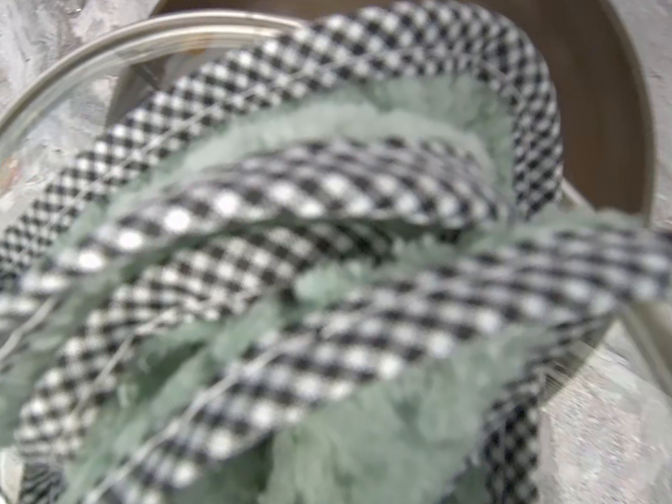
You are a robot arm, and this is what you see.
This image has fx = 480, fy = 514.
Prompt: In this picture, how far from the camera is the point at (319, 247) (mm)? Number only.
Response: 69

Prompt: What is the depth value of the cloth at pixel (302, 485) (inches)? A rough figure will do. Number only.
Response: 3

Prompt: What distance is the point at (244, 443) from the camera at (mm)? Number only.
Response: 60

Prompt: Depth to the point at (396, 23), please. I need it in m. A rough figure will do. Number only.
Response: 0.07

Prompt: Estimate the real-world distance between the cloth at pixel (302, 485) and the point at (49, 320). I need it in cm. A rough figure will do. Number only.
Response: 4

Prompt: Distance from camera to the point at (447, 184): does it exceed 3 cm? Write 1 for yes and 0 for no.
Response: 1

